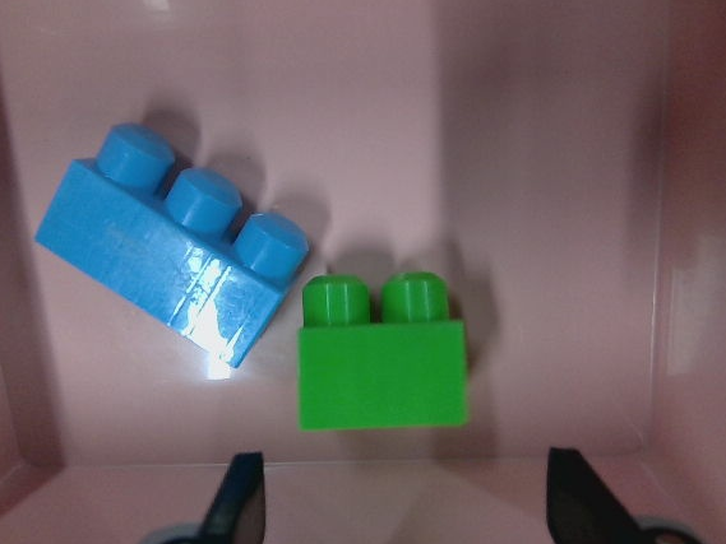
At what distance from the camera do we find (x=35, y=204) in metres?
0.261

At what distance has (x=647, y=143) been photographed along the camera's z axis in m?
0.236

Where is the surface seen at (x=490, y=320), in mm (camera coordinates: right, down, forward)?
(56, 21, 259)

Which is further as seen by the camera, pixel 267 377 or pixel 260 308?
pixel 267 377

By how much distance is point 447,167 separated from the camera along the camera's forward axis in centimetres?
24.4

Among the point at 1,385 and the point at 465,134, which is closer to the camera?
the point at 465,134

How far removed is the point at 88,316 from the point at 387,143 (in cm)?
15.7

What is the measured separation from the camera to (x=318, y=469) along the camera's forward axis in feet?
0.908

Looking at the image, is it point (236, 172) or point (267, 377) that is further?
point (267, 377)

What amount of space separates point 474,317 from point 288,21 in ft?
0.476

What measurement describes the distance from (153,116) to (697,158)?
21.4 cm

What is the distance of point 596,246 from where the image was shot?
0.248m

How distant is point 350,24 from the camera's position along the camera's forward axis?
0.763 ft

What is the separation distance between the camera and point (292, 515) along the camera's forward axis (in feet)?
0.815

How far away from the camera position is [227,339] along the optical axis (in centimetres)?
23.4

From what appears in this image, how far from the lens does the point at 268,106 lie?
0.243m

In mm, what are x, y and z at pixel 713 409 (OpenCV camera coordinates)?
(128, 50, 217)

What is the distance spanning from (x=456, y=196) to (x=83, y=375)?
0.191 meters

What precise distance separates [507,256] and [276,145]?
108 millimetres

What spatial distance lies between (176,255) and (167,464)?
0.119 metres

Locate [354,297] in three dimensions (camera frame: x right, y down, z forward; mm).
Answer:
(-3, 10, 228)
